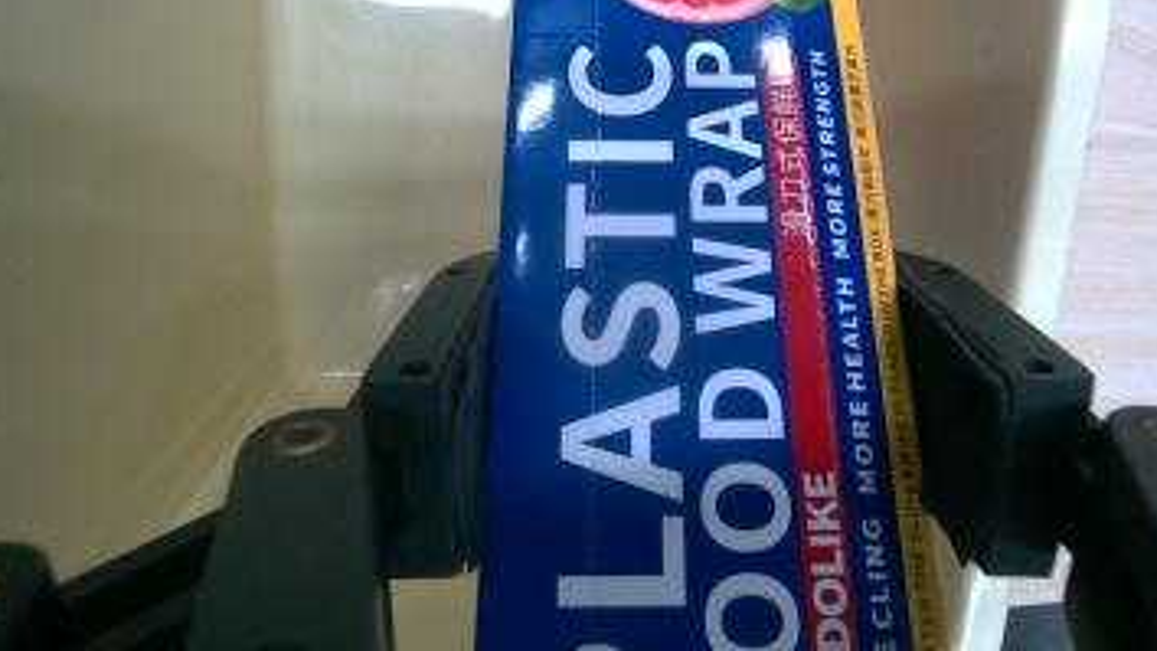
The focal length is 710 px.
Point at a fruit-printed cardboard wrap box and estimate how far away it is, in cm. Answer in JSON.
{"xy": [710, 525], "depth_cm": 8.0}
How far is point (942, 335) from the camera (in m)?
0.08
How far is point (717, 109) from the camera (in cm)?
9.5
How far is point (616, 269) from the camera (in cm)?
8.8
